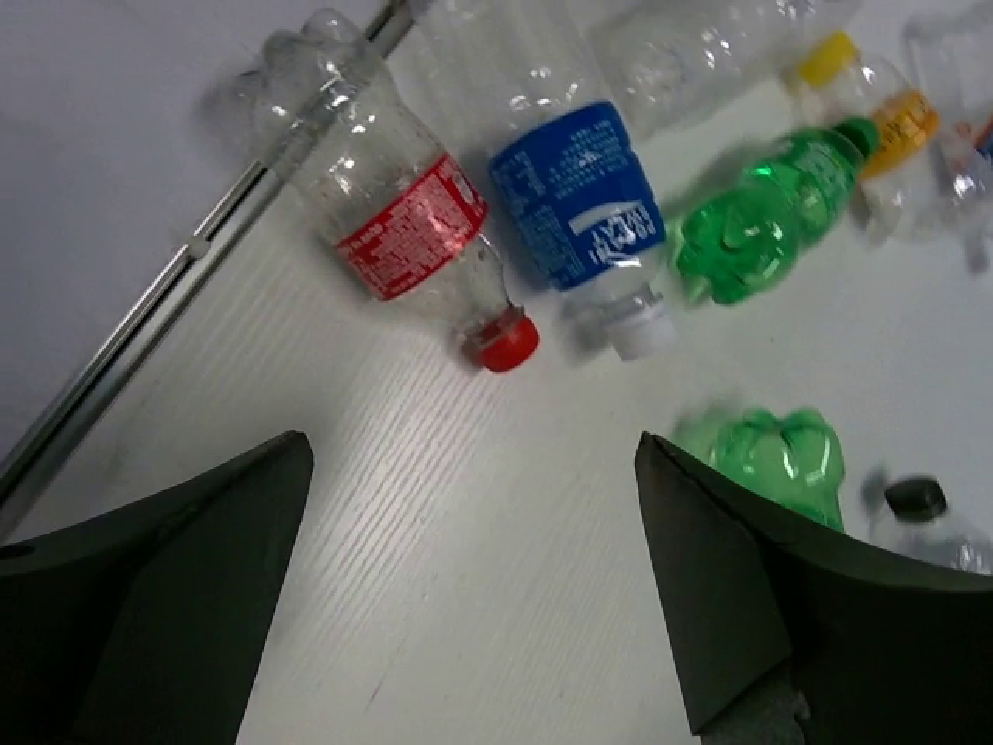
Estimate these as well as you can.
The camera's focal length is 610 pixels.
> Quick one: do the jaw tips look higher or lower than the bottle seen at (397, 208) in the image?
lower
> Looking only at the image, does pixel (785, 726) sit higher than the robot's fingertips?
no
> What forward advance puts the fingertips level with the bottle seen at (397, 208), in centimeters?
11.2cm
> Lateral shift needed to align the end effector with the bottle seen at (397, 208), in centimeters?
left by 3.2cm
